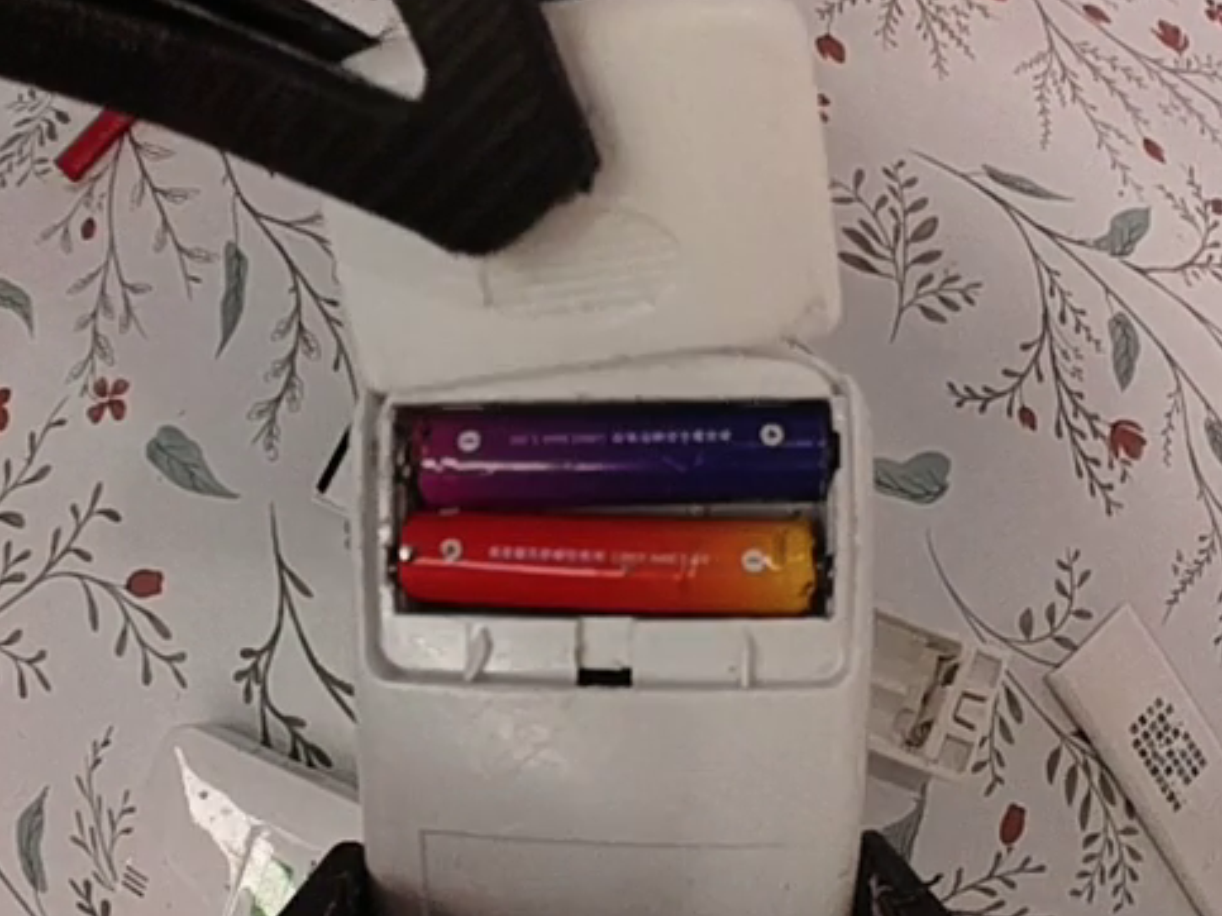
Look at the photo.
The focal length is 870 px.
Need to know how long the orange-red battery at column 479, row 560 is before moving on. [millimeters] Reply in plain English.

The overall length of the orange-red battery at column 479, row 560 works out to 42 millimeters.

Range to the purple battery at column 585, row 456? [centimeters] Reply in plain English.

The purple battery at column 585, row 456 sits 8.5 centimeters from the camera.

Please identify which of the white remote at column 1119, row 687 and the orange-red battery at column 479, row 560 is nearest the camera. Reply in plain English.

Between the white remote at column 1119, row 687 and the orange-red battery at column 479, row 560, the lens is nearest to the orange-red battery.

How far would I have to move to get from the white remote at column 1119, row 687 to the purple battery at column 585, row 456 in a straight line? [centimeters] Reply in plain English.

The distance from the white remote at column 1119, row 687 to the purple battery at column 585, row 456 is 16.3 centimeters.

